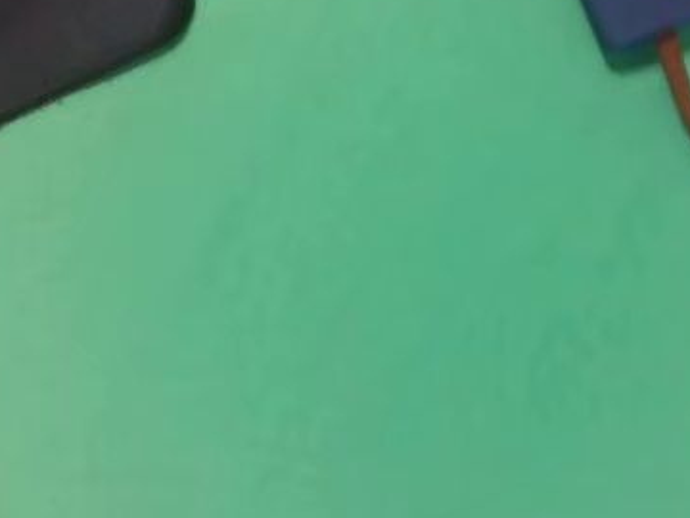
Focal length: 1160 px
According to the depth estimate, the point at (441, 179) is 36.3 centimeters from the camera.
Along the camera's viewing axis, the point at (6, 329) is 36.0 centimeters out.
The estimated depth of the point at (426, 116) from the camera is 36.2 centimeters.
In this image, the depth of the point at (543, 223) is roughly 36.4 centimeters.
